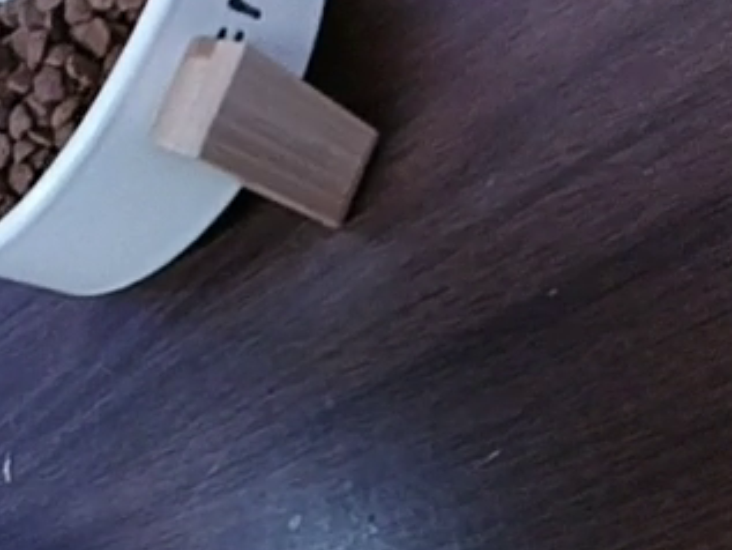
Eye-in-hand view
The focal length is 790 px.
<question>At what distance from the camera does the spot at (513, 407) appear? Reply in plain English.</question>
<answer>133 mm or so.</answer>
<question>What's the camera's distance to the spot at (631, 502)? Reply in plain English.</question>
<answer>The depth is 117 mm.</answer>
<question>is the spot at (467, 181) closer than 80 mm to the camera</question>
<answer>no</answer>
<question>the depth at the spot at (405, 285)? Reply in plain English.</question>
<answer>Maybe 150 mm.</answer>
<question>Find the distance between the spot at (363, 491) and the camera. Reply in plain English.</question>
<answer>145 mm or so.</answer>
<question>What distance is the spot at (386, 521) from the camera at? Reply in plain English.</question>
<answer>The spot at (386, 521) sits about 141 mm away.</answer>
